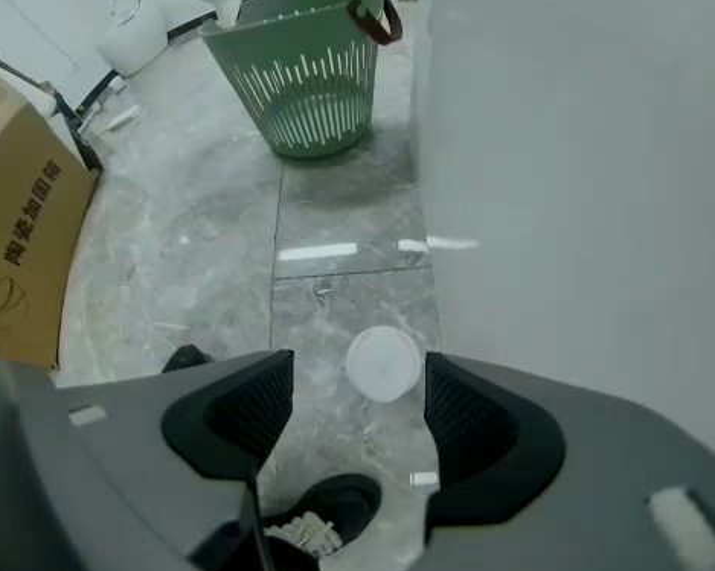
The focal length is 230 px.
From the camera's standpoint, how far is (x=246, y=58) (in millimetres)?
215

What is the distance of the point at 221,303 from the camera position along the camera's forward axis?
0.410 m

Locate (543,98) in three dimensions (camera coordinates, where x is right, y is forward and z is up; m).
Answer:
(0.097, 0.072, 0.092)

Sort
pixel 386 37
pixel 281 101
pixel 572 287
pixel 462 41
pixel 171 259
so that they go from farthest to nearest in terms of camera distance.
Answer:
pixel 171 259
pixel 281 101
pixel 386 37
pixel 462 41
pixel 572 287

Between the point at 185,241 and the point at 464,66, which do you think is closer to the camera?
the point at 464,66

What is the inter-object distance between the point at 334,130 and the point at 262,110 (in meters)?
0.144

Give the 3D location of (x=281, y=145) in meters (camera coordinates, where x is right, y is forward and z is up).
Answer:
(-0.167, 0.419, 0.293)

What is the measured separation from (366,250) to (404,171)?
199 millimetres

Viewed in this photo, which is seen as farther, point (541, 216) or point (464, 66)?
point (464, 66)

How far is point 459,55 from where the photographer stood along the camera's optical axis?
137 mm

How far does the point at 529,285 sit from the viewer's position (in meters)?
0.125

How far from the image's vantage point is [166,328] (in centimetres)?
40.7

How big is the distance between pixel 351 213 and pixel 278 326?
9.76 inches

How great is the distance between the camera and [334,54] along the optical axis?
0.759 ft

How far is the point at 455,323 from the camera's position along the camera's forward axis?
29.0cm

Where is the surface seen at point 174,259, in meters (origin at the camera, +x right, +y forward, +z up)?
(-0.410, 0.440, 0.042)

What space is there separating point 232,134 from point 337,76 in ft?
1.356

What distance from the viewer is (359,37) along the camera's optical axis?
21.9cm

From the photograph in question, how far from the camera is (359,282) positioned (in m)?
0.399

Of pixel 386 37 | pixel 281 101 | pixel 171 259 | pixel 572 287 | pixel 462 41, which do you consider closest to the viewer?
pixel 572 287

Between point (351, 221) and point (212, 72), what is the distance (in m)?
1.041

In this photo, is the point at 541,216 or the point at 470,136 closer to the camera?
the point at 541,216

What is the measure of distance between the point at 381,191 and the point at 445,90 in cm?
24.9
